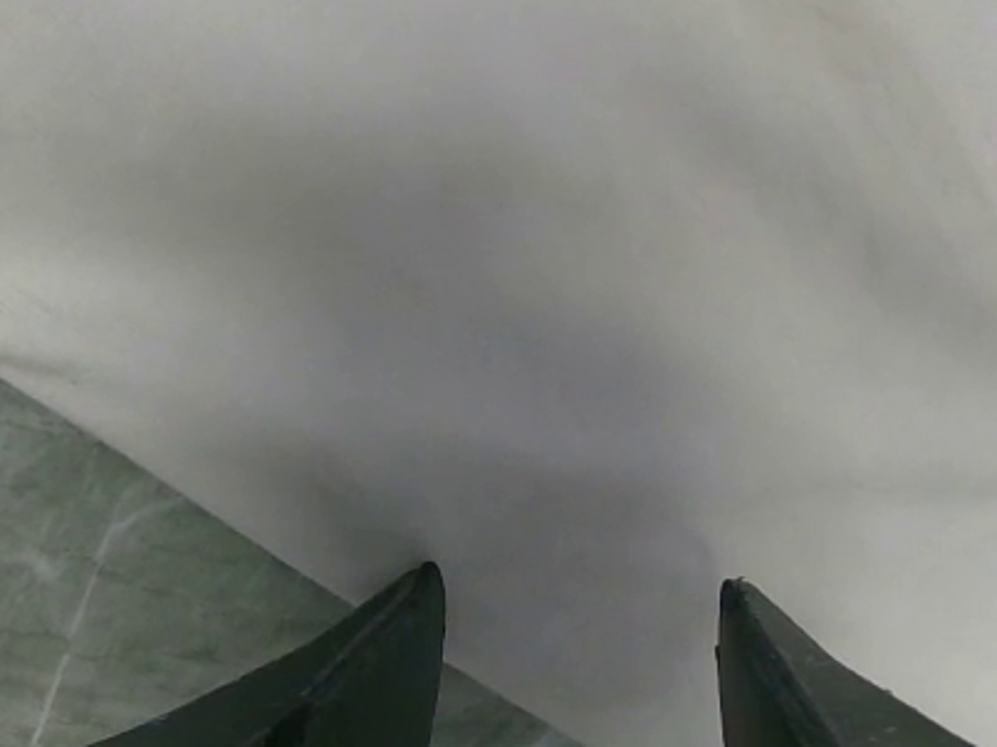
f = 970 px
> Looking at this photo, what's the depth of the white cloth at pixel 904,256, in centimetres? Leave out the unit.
15.6
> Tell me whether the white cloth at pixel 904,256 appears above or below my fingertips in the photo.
Above.
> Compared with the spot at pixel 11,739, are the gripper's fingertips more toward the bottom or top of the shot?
Top.
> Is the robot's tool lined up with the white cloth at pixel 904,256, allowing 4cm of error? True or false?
False.
